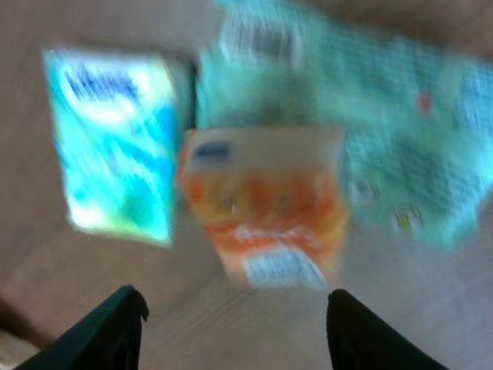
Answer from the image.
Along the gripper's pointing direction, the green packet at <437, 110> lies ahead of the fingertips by 0.039 metres.
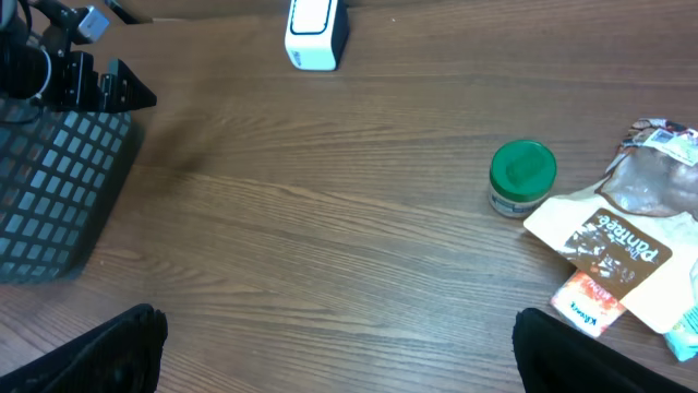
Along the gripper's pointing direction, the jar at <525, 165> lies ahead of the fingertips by 0.285 metres.
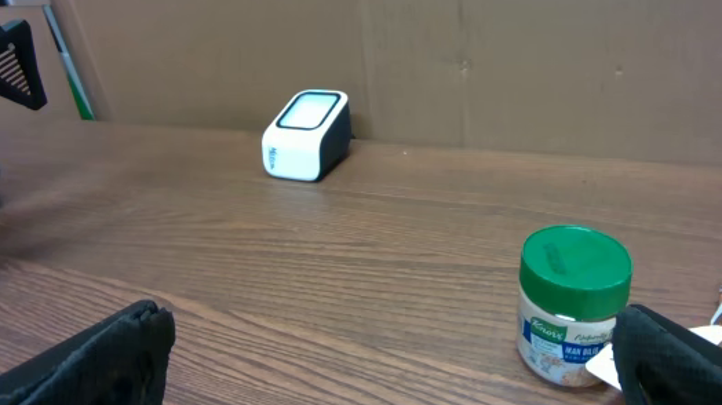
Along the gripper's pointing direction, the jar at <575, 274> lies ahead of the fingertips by 0.139 metres.
